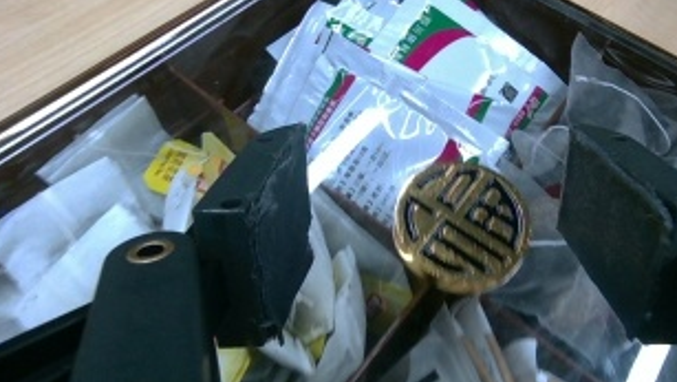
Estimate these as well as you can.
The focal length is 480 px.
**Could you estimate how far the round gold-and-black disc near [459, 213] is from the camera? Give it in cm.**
11.5cm.

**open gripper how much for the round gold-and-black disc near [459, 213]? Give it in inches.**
1.2in.

